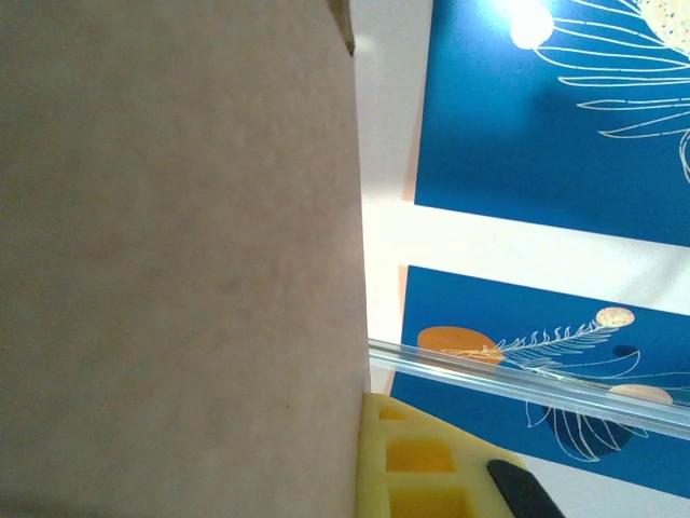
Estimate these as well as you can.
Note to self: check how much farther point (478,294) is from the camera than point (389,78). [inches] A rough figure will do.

Approximately 9 in

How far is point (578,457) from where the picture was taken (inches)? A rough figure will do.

Approximately 29 in

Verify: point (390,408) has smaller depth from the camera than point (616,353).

Yes

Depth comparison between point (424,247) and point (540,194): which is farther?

Point (424,247)

